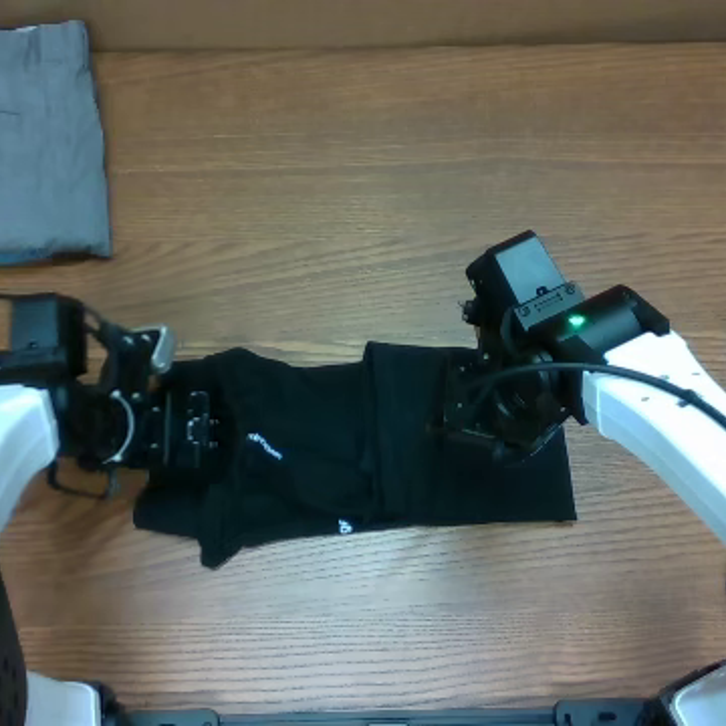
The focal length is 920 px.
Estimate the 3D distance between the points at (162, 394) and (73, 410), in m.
0.131
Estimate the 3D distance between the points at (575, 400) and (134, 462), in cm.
39.8
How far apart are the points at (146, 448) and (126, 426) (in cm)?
2.9
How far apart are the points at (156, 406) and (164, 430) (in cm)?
2.4
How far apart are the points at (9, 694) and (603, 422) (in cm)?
37.1
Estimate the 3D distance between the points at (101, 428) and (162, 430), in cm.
5.5
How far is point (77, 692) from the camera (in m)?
0.656
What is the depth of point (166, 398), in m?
0.797
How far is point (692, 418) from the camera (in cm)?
51.3
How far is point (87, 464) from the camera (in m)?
0.828
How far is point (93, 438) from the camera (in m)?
0.757
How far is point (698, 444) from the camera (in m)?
0.502
